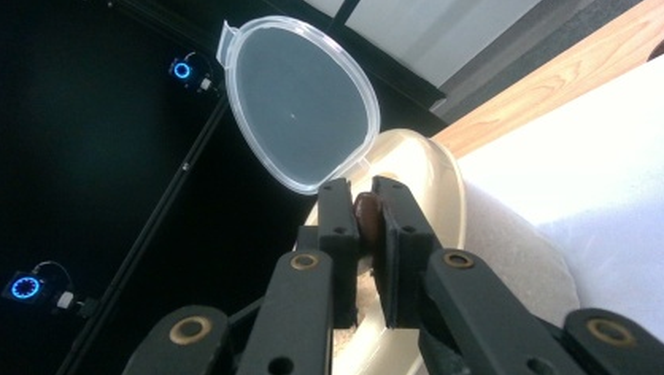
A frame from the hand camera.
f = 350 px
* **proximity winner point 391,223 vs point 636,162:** point 391,223
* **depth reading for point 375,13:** 166.6 cm
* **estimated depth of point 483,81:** 171.2 cm
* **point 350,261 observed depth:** 8.1 cm
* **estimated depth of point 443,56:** 181.0 cm
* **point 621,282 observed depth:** 21.2 cm
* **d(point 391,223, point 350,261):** 1.3 cm
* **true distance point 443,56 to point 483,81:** 25.3 cm
